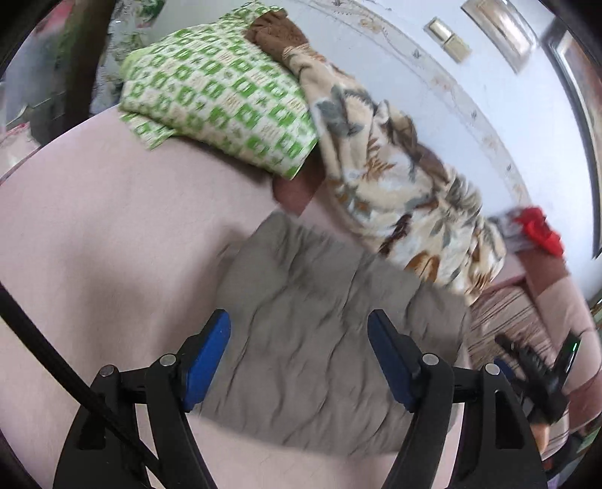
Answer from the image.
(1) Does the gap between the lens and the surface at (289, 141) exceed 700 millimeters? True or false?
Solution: false
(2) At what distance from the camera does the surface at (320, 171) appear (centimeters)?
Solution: 50.6
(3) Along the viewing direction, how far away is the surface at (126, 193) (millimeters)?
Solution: 311
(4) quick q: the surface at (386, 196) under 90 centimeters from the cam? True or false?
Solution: true
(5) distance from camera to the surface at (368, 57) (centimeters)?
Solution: 50.2
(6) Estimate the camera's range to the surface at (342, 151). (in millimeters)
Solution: 443
